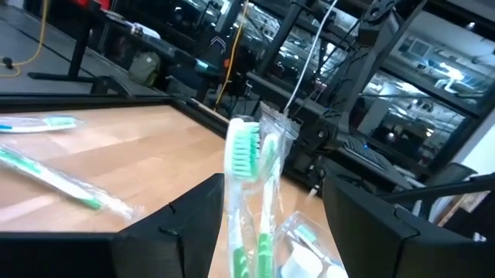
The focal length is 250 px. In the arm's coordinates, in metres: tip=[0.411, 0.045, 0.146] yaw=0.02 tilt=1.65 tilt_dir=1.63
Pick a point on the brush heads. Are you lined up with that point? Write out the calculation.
Brush heads: pixel (246, 150)
Where the gripper would land if lowered straight down: below the picture
Error right in the picture ~ -0.016 m
Error up in the picture ~ 0.015 m
Picture right, in the arm's axes = (cos(yaw), sin(yaw)) = (cos(0.02), sin(0.02)) = (1.000, 0.020)
Picture up, in the arm's axes = (-sin(yaw), cos(yaw)) = (-0.020, 1.000)
Move = error right * picture right + error up * picture up = -0.016 * (1.000, 0.020) + 0.015 * (-0.020, 1.000) = (-0.016, 0.015) m
Target = tip + move = (0.411, 0.045) + (-0.016, 0.015) = (0.395, 0.060) m
Distance to move = sqrt((-0.016)**2 + 0.015**2) = 0.022 m
Lined up (within 0.02 m)? 0.022 >= 0.02, so no
